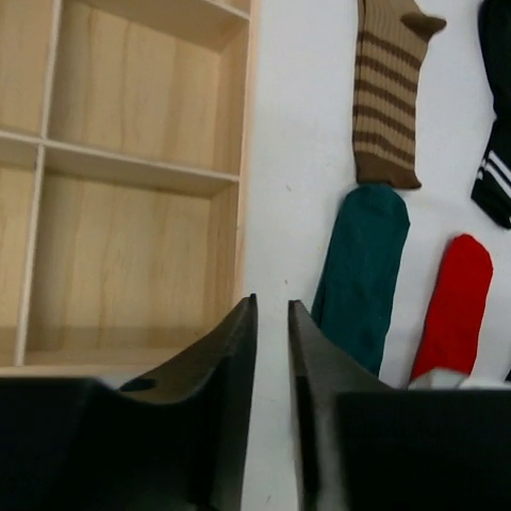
<question>What lateral offset separates the dark teal sock from the gripper's fingertips?</question>
<answer>0.061 m to the right</answer>
<question>If I wanted my jaws lined up with the red fabric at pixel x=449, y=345, how far would I slide sideways?</question>
<answer>0.170 m to the right</answer>
<question>Tell me the distance between the camera and the red fabric.</question>
<answer>Around 0.425 m</answer>
